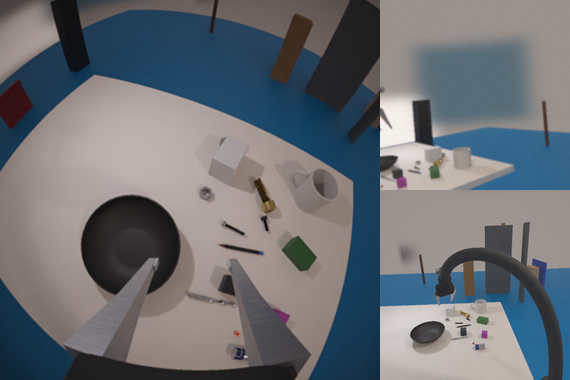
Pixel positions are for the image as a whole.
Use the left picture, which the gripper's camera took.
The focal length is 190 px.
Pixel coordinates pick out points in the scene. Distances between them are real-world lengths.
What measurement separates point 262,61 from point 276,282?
2706mm

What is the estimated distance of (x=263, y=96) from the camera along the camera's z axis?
1638mm

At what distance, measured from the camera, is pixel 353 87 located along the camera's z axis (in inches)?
53.16

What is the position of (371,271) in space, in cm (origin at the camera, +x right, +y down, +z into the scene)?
(140.1, 65.1, 90.3)

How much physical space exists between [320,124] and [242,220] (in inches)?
72.22

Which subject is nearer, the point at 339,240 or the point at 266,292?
the point at 266,292

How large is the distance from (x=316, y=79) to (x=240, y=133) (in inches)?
79.02

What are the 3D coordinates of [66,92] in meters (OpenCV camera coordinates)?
(-1.370, -1.054, 1.591)

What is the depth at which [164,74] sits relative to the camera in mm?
1711

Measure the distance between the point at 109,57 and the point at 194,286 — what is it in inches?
107.03

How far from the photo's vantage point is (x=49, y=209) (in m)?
0.382

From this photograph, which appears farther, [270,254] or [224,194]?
[224,194]

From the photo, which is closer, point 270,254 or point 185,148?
point 270,254

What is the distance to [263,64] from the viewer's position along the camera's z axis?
1994 millimetres

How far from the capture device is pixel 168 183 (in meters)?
0.427

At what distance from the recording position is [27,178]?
0.414 m

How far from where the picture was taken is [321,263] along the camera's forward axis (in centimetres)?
35.2

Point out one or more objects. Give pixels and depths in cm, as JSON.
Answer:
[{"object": "bowl", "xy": [129, 242], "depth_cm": 36.1}, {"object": "bolt", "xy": [232, 228], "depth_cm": 37.9}, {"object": "nut", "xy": [207, 190], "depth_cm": 41.6}, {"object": "battery", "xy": [239, 354], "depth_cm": 25.1}, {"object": "block", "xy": [226, 285], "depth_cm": 30.4}, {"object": "pen", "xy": [242, 249], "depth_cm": 36.0}]
